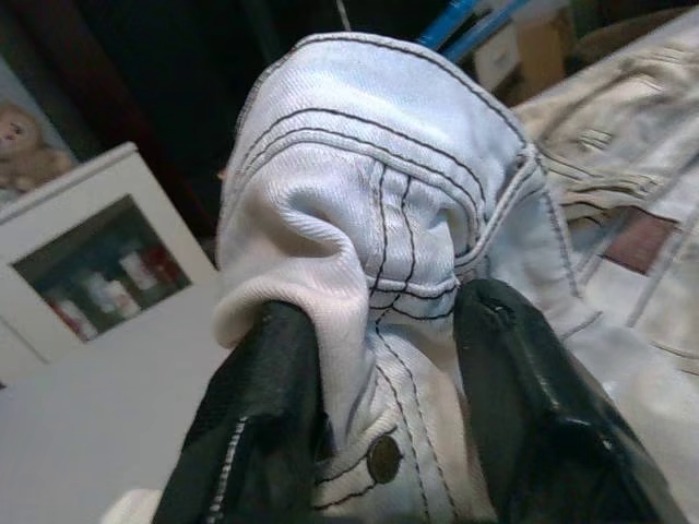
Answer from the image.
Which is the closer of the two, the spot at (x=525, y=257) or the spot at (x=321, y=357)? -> the spot at (x=321, y=357)
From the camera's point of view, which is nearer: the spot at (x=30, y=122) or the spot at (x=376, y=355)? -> the spot at (x=376, y=355)
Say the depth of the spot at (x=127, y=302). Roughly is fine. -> ~96 cm
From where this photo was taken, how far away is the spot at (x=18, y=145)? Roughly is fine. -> ~99 cm
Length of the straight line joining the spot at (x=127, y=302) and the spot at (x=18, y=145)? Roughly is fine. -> ~44 cm
